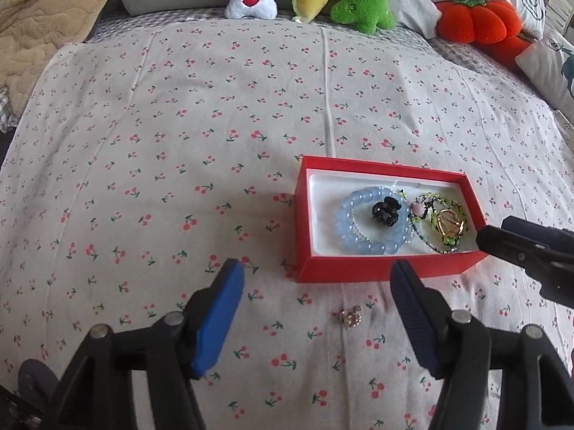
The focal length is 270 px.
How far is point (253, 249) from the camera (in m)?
0.223
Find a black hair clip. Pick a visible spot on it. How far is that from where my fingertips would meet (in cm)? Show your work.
Where the fingertips would meet: at (314, 267), depth ≈ 13.1 cm
Black hair clip: at (384, 211), depth ≈ 22.1 cm
Ahead = object depth - fingertip depth = 22.1 - 13.1 = 9.0 cm
Right of the fingertips ≈ 5.8 cm
Down from the fingertips ≈ -2.2 cm
Distance = √(ahead² + right² + down²) = √(9.0² + 5.8² + (-2.2)²) = 10.9 cm
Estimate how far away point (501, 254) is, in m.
0.144
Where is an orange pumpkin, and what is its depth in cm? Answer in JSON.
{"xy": [477, 20], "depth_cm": 59.1}
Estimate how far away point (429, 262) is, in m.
0.205
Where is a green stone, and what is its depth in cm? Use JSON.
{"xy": [449, 224], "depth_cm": 24.0}
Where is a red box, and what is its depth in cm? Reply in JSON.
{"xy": [340, 268], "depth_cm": 19.4}
